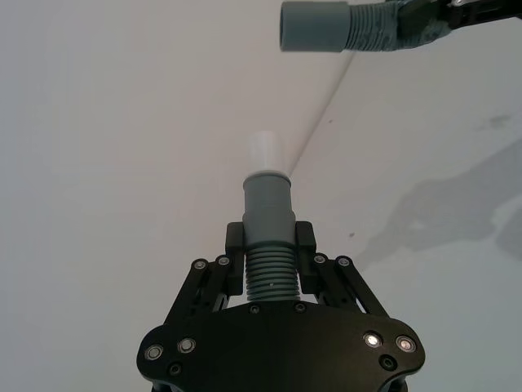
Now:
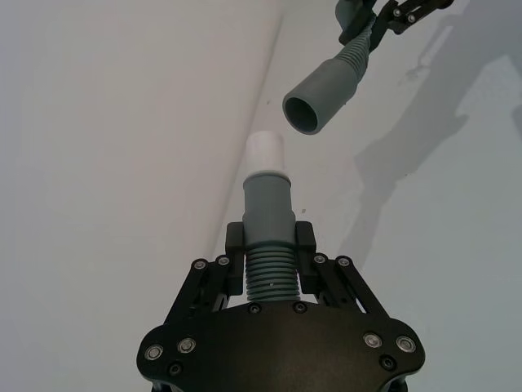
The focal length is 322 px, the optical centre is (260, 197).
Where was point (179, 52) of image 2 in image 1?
[259, 58]
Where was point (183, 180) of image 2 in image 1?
[238, 180]
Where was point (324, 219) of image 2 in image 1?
[378, 248]
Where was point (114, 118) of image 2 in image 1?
[190, 109]
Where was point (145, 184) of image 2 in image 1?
[204, 177]
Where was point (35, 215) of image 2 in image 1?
[103, 184]
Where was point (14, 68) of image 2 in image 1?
[115, 47]
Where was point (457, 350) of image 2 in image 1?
out of view
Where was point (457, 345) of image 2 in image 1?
out of view
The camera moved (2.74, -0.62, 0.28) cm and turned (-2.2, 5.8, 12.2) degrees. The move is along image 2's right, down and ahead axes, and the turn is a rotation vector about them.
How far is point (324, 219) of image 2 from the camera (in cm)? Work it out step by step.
Match in image 1: (378, 248)
Lens distortion: small
Corrected for the turn = (378, 248) rotated by (2.2, -5.8, -12.2) degrees = (349, 212)
Disparity in x = 349 - 324 = 25 px
Pixels from centre = 349 - 260 = 89 px
Depth = (focal length * move right - pixels from centre * move ahead) / disparity = (322 * 2.74 - 89 * 0.28) / 25 = (882.28 - 24.92) / 25 = 857.36 / 25 = 34.3 cm
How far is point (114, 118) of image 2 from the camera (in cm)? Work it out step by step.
Match in image 1: (190, 109)
Lens distortion: small
Corrected for the turn = (190, 109) rotated by (2.2, -5.8, -12.2) degrees = (135, 114)
Disparity in x = 135 - 114 = 21 px
Pixels from centre = 135 - 260 = -125 px
Depth = (focal length * move right - pixels from centre * move ahead) / disparity = (322 * 2.74 - (-125) * 0.28) / 21 = (882.28 - (-35)) / 21 = 917.28 / 21 = 43.7 cm
